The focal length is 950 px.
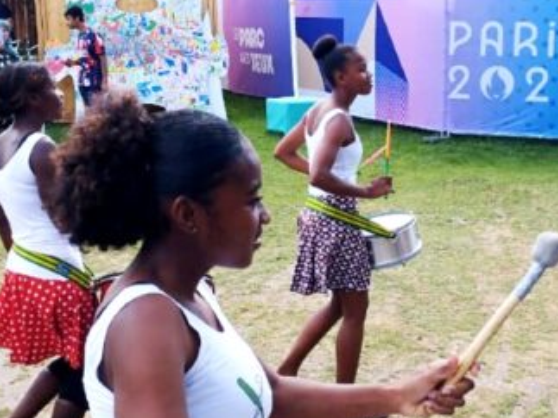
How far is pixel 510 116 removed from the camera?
489 inches

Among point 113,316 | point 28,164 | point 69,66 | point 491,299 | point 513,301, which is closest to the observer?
point 113,316

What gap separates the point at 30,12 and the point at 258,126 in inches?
164

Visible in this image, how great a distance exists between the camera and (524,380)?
17.2ft

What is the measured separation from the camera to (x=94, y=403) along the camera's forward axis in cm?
174

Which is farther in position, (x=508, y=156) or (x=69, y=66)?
(x=69, y=66)

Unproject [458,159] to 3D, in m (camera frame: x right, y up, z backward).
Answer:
(2.23, 0.61, -11.68)

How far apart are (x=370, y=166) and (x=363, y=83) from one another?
6155 mm

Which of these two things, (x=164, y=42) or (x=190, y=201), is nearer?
(x=190, y=201)

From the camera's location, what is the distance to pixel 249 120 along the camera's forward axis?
15901mm

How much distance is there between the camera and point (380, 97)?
13919mm

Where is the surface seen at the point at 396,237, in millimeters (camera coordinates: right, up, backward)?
(602, -146, -4845)

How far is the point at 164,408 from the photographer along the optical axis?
1.58 meters

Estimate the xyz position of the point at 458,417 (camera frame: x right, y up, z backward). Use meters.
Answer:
(0.92, -1.06, -4.83)

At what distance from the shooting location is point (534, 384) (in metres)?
5.19

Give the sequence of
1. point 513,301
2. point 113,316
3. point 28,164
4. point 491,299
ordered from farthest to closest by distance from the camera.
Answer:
point 491,299 > point 28,164 > point 513,301 > point 113,316

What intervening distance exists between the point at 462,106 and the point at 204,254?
11348 millimetres

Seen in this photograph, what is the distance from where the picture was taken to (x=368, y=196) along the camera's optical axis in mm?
4721

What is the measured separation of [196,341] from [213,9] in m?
13.7

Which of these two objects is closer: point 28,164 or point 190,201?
point 190,201

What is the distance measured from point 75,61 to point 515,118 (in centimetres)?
622

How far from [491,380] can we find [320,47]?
2.07 metres

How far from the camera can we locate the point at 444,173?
10887 mm
